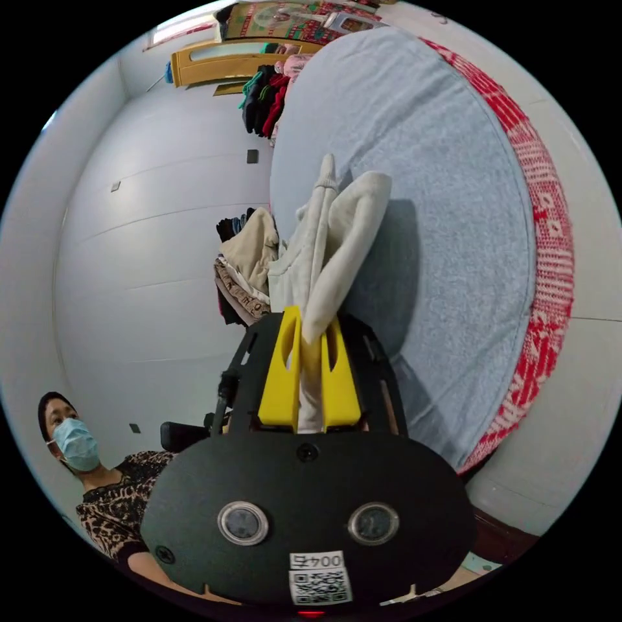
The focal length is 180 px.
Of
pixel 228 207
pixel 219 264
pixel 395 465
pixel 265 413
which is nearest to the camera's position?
pixel 395 465

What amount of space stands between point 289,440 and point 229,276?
855mm

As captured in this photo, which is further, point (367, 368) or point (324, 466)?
point (367, 368)

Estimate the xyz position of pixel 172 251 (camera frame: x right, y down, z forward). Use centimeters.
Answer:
(-108.5, -51.5, 111.5)

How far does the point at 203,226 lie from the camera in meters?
1.16

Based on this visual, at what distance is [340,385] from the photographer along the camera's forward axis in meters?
0.07

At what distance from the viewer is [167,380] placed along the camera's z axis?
1.19 m

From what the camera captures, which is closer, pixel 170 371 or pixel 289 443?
pixel 289 443

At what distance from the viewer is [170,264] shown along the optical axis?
112.4cm

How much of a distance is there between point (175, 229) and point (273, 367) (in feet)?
5.37

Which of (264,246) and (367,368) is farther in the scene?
(264,246)

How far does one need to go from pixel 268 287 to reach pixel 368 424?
2.618 ft

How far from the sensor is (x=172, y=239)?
1097 mm

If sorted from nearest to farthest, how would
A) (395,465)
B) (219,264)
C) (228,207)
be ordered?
1. (395,465)
2. (219,264)
3. (228,207)

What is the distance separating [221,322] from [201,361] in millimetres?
364

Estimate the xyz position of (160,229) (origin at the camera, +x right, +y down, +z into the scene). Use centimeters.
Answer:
(-121.9, -71.0, 105.1)

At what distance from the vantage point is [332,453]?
0.04 m

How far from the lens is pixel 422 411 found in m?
0.11

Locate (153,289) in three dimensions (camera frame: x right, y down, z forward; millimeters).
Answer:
(-1256, -220, 1108)

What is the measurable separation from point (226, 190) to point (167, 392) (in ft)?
5.76

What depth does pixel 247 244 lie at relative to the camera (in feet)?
2.65

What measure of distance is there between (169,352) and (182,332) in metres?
0.23

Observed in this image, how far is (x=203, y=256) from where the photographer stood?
1191mm
